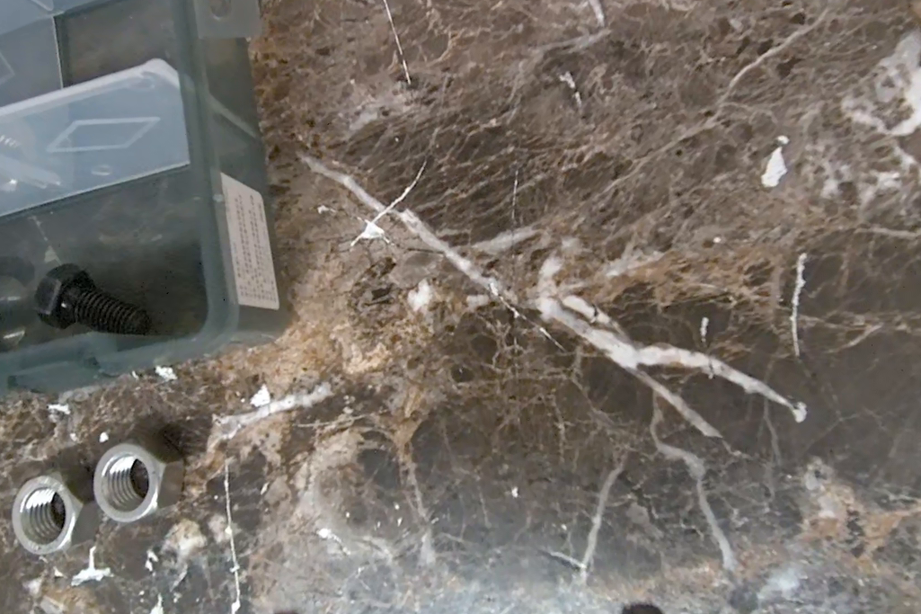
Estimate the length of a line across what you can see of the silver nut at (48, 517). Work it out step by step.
Real size: about 2.7 cm
Opposite edges: (17, 494), (85, 545)
Apparent size = sqrt((85 - 17)^2 + (545 - 494)^2) = 85 px
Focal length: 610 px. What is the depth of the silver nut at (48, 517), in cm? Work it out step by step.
Distance = focal length * real size / apparent size = 610 * 2.7 / 85 = 19.4 cm
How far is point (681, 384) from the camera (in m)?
0.180
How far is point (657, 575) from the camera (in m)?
0.176
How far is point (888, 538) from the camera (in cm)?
16.8
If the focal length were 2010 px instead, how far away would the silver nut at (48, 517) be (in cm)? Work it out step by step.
Distance = focal length * real size / apparent size = 2010 * 2.7 / 85 = 63.8 cm
